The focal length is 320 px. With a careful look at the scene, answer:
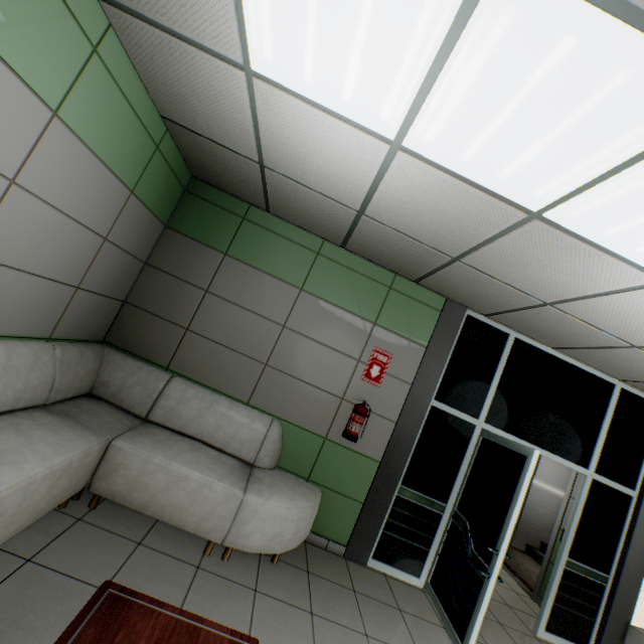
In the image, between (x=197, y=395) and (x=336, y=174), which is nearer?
(x=336, y=174)

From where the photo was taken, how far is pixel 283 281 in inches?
154

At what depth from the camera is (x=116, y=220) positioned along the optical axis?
2955 mm

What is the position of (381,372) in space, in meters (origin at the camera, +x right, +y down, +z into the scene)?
(0.73, 0.62, 3.94)

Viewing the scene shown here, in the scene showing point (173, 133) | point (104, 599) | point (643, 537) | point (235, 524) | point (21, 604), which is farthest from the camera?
point (643, 537)

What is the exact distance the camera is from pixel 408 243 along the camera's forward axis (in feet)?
10.3

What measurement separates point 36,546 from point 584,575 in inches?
225

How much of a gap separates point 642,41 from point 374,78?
102 centimetres

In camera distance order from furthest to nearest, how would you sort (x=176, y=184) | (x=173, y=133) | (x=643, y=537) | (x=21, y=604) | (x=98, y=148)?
(x=643, y=537) > (x=176, y=184) > (x=173, y=133) > (x=98, y=148) > (x=21, y=604)

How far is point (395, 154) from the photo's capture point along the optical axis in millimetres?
2096

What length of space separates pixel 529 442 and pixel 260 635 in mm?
3641

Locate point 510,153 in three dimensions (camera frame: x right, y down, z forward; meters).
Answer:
(1.00, -0.89, 1.71)

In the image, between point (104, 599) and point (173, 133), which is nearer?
point (104, 599)

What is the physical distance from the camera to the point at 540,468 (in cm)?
732

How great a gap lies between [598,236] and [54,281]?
391 centimetres

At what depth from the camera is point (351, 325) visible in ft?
13.0

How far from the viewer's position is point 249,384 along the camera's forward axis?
12.3 feet

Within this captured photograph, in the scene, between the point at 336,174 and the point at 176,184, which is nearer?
the point at 336,174

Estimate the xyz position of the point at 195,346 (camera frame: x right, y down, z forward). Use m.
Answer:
(-1.47, 0.29, 3.74)

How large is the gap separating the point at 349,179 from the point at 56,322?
2783 millimetres

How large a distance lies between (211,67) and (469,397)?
13.6 ft

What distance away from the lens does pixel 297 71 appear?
1.80m

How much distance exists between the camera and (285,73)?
185cm
